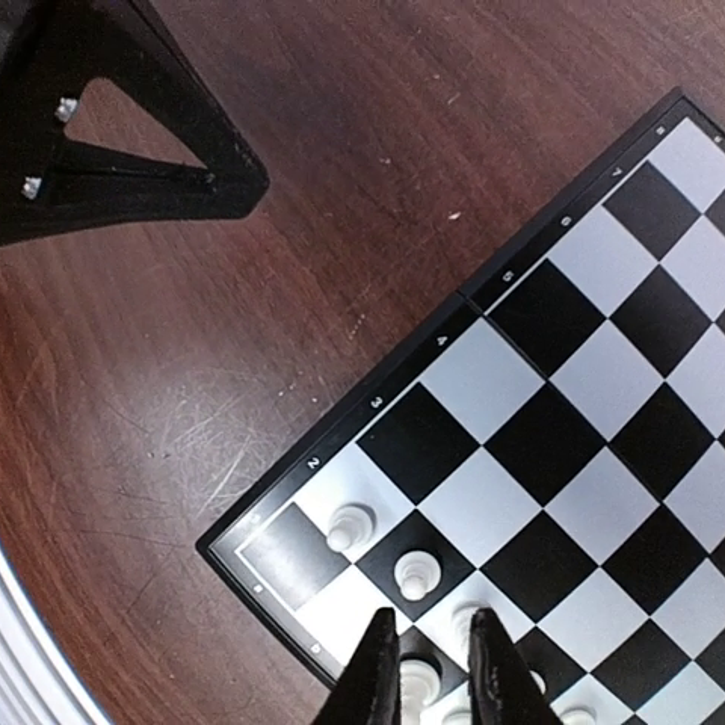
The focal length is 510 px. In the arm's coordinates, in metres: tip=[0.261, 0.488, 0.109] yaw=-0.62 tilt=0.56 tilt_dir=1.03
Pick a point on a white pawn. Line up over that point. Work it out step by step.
White pawn: at (352, 521)
Going straight down, the gripper lands at: (444, 546)
Offset right in the image ≈ -0.032 m
Offset up in the image ≈ 0.010 m
Image right, in the arm's axes = (cos(yaw), sin(yaw)) = (cos(-0.62), sin(-0.62)) = (0.814, -0.581)
Image up, in the arm's axes = (-sin(yaw), cos(yaw)) = (0.581, 0.814)
Move = offset right × image right + offset up × image up = -0.032 × (0.814, -0.581) + 0.010 × (0.581, 0.814) = (-0.020, 0.027) m
Target = tip + move = (0.261, 0.488) + (-0.020, 0.027) = (0.241, 0.515) m
Length of the move = √((-0.020)² + 0.027²) = 0.034 m
Lined up before moving (within 0.02 m)? 0.034 ≥ 0.02, so no
